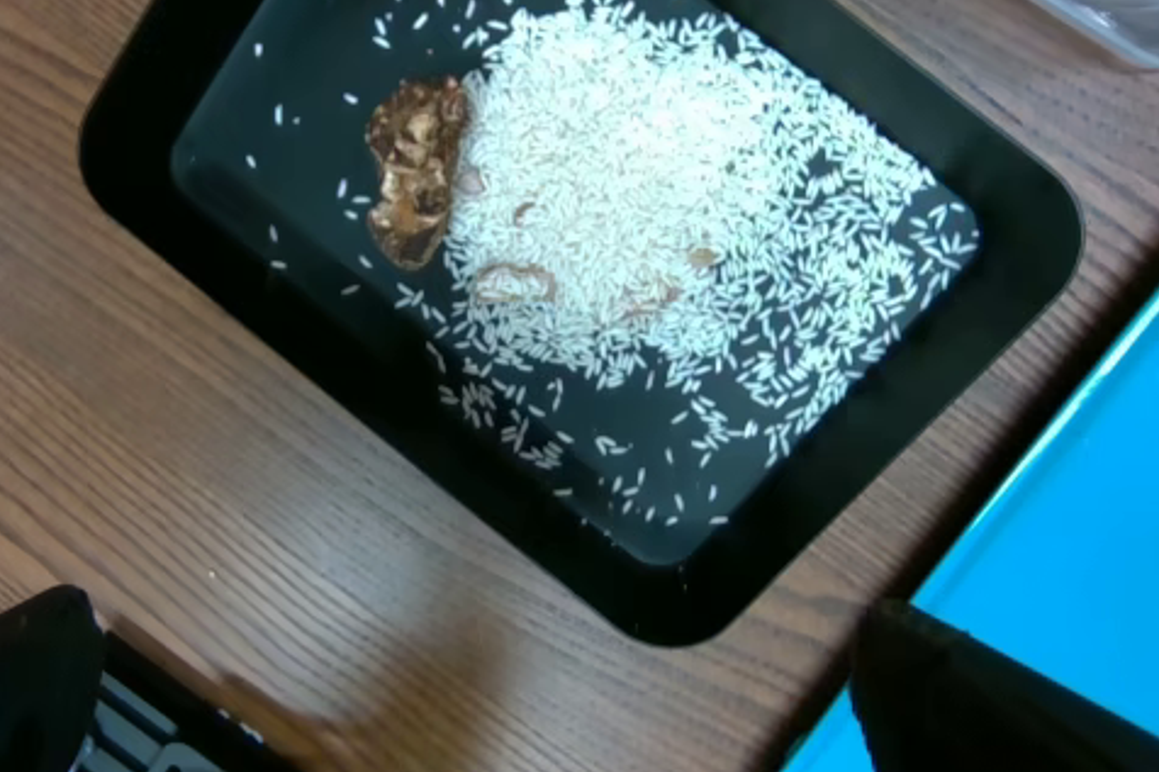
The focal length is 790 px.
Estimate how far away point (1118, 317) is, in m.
0.253
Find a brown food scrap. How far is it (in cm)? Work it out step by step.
Position in the image: (420, 118)
Edges: (392, 261), (425, 82)
Span in the image = sqrt((425 - 392)^2 + (261 - 82)^2) = 182 px
Real span: about 6.0 cm
Depth = focal length * real span / span in the image = 790 * 6.0 / 182 = 26.0 cm
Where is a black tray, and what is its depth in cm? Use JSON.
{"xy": [668, 580], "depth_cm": 28.8}
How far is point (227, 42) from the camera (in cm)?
28.3
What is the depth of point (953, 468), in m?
0.271
